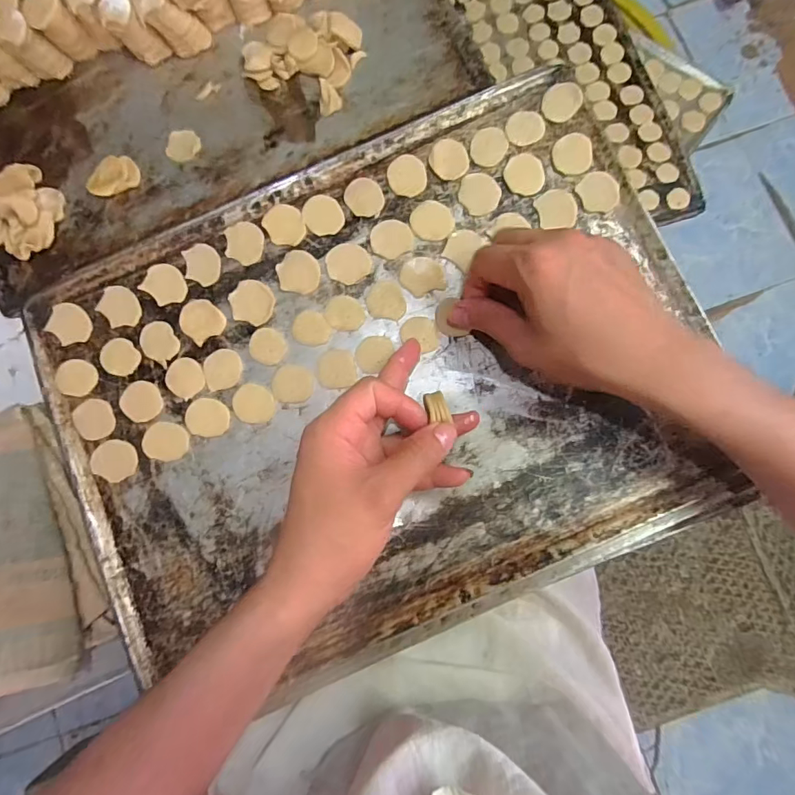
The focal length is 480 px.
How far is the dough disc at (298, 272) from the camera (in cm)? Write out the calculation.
Endpoints: (276, 271), (321, 271)
Physical span ~ 3.4 cm
Span in pixels = 321 - 276 = 45 px
Depth = focal length * physical span / span in pixels = 480 * 3.4 / 45 = 36.3 cm
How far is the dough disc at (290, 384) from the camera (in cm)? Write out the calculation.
Endpoints: (271, 384), (314, 384)
Physical span ~ 3.1 cm
Span in pixels = 314 - 271 = 43 px
Depth = focal length * physical span / span in pixels = 480 * 3.1 / 43 = 34.6 cm
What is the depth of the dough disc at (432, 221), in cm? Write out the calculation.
Endpoints: (409, 221), (454, 221)
Physical span ~ 3.4 cm
Span in pixels = 454 - 409 = 45 px
Depth = focal length * physical span / span in pixels = 480 * 3.4 / 45 = 36.3 cm
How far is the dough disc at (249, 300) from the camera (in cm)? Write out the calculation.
Endpoints: (228, 300), (275, 300)
Physical span ~ 3.6 cm
Span in pixels = 275 - 228 = 47 px
Depth = focal length * physical span / span in pixels = 480 * 3.6 / 47 = 36.8 cm
